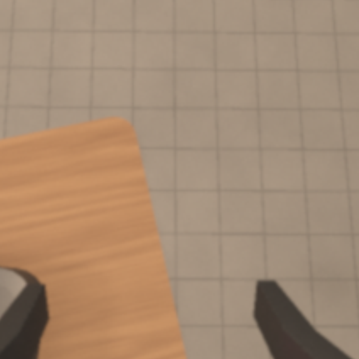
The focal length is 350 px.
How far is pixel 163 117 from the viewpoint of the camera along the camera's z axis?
183mm

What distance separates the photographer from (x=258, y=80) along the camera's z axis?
19.3 cm

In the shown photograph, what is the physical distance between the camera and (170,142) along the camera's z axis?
0.180m

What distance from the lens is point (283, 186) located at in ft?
0.589

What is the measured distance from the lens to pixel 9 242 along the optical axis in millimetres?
159

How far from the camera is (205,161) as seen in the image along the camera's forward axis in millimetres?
179
